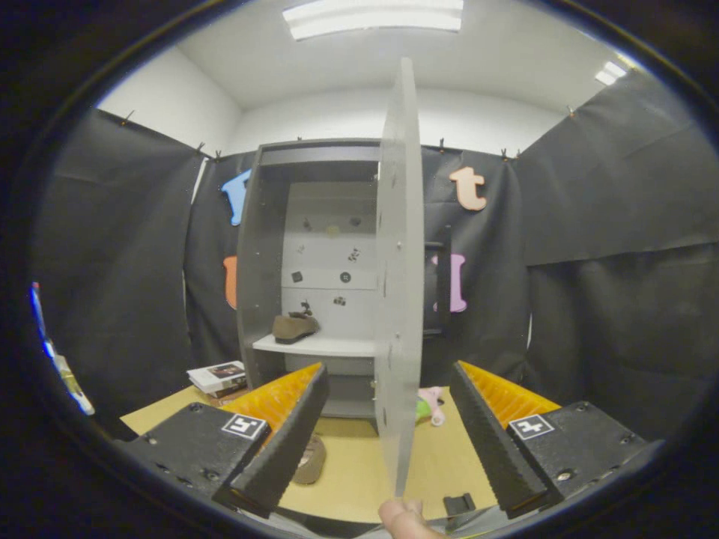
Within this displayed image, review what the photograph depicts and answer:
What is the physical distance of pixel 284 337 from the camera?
61.1 centimetres

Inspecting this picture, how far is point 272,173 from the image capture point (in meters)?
0.693

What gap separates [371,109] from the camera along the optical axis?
4.359 ft

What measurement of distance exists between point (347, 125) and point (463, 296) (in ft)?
4.455

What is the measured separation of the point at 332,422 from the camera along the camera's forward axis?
2.117 feet

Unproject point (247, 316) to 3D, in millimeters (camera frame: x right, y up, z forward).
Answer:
(-299, -137, 593)

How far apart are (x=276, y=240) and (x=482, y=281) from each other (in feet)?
2.993

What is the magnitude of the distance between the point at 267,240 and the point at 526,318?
1.212 meters

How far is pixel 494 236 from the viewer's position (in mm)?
1056

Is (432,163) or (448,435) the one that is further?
(432,163)

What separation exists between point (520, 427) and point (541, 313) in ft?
3.849

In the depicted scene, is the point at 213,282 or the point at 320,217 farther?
the point at 213,282

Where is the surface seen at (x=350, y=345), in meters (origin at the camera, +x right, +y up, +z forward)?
(-0.027, -0.239, 0.646)

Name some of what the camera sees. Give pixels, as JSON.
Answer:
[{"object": "edge-on door", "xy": [400, 284]}]

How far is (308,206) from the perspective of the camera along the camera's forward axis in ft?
2.959

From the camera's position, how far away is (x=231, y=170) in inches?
46.32

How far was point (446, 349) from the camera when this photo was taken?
104.9 centimetres

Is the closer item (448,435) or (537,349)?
(448,435)
